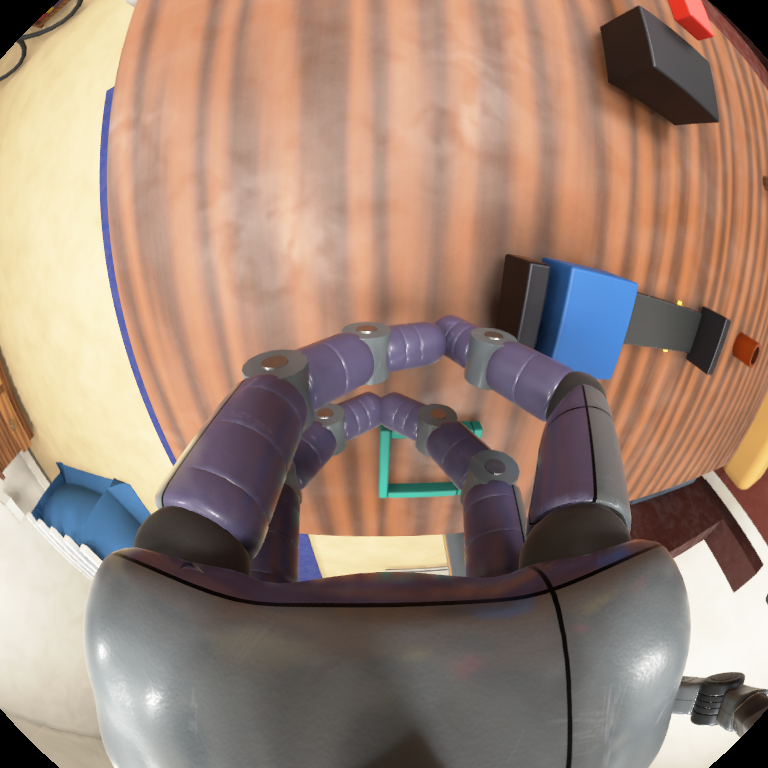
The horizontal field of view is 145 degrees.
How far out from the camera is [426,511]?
0.961 ft

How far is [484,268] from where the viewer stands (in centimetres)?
17.3

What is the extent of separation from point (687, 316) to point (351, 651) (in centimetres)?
33.8

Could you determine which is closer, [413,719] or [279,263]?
[413,719]

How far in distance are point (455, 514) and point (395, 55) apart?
15.45 inches

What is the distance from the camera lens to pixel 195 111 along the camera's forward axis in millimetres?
109

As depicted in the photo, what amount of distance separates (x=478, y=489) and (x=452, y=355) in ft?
0.185

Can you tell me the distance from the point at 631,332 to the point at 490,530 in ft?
0.701

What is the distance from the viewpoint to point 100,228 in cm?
73.2

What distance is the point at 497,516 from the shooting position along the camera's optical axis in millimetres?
90

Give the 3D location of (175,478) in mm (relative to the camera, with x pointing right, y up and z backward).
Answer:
(-39, -18, -46)

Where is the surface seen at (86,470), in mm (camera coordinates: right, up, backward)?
(-2302, -669, -1465)

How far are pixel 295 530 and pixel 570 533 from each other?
8.5 centimetres

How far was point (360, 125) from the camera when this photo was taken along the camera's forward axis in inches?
5.02

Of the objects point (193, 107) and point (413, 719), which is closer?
point (413, 719)

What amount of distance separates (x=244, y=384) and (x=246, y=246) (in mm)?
130

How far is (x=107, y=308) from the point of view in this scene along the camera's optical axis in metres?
0.910

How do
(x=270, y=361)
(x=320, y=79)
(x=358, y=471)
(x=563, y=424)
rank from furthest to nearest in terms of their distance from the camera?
1. (x=358, y=471)
2. (x=320, y=79)
3. (x=270, y=361)
4. (x=563, y=424)

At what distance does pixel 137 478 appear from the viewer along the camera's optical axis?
145.6cm

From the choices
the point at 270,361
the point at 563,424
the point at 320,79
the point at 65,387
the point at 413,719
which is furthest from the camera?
the point at 65,387

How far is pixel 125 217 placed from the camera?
0.452 ft

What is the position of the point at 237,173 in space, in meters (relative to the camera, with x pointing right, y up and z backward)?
(-0.088, 0.127, -0.137)

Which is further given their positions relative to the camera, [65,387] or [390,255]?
[65,387]
